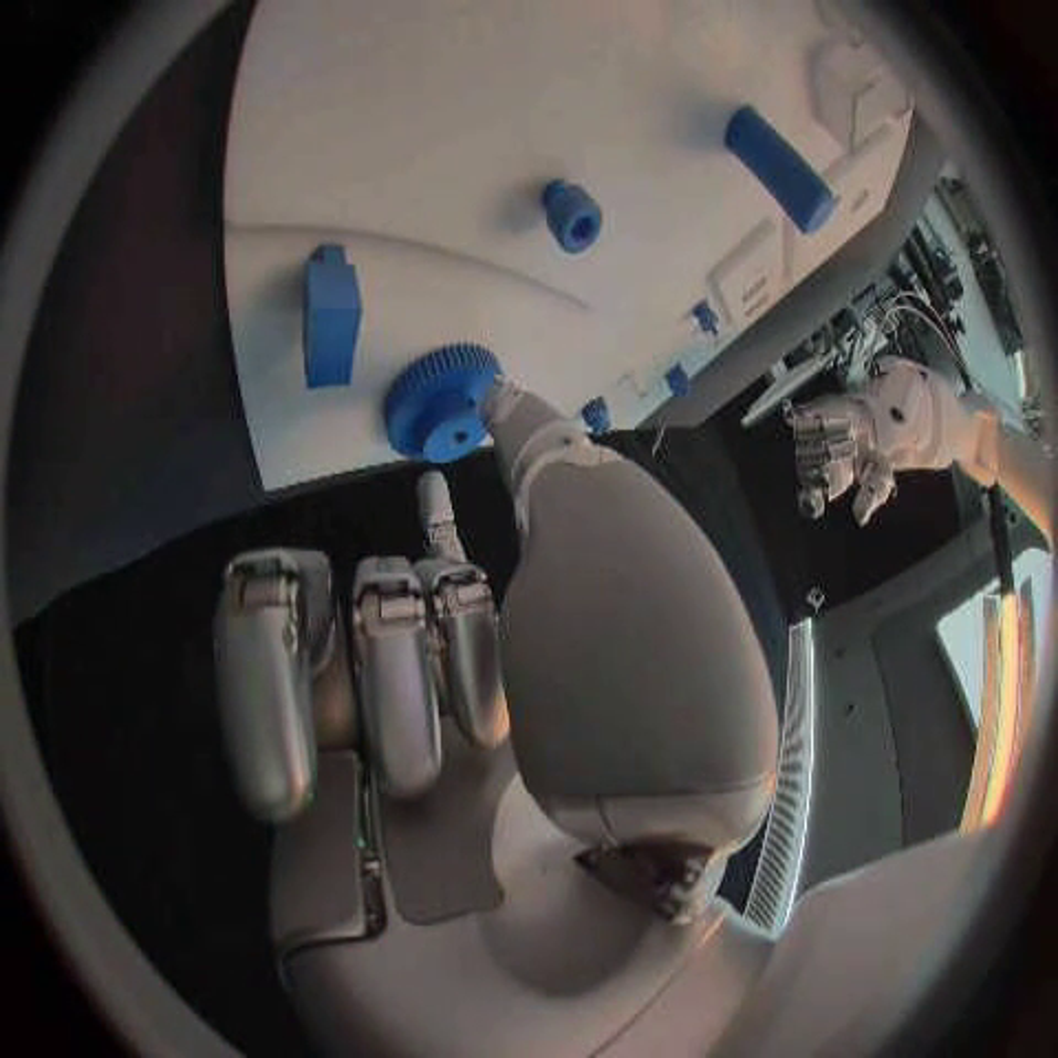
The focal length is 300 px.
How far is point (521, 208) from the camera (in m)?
0.062
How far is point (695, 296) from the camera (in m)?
0.154
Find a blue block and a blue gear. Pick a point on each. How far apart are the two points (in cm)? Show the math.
Blue block: at (331, 316), depth ≈ 5.1 cm
Blue gear: at (439, 404), depth ≈ 12.0 cm
Offset across the image ≈ 0.8 cm
Depth offset = 12.0 − 5.1 = 6.9 cm
Distance = √(offset across the image² + depth offset²) = √(0.8² + 6.9²) = 6.9 cm
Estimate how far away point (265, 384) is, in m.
0.074
